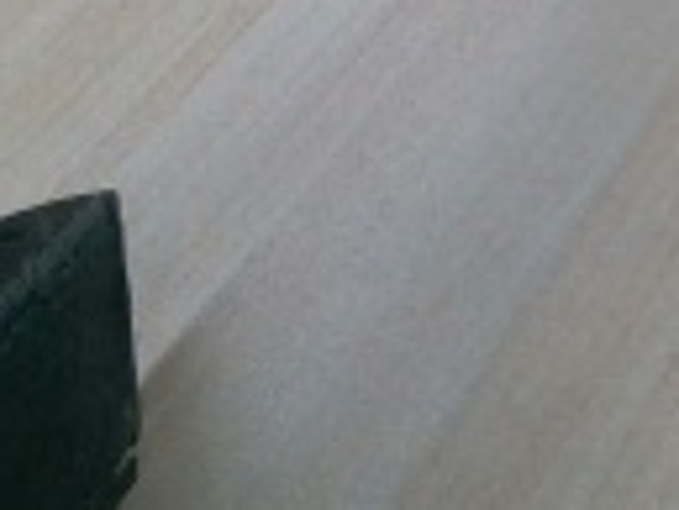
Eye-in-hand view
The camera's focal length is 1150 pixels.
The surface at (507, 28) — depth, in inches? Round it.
5 inches.

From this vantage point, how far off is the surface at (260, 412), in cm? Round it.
11 centimeters.

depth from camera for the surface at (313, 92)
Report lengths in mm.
121 millimeters.

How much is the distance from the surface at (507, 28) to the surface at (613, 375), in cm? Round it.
4 centimeters.

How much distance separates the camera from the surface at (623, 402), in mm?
104 millimeters.

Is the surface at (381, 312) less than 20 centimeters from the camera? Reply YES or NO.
YES.

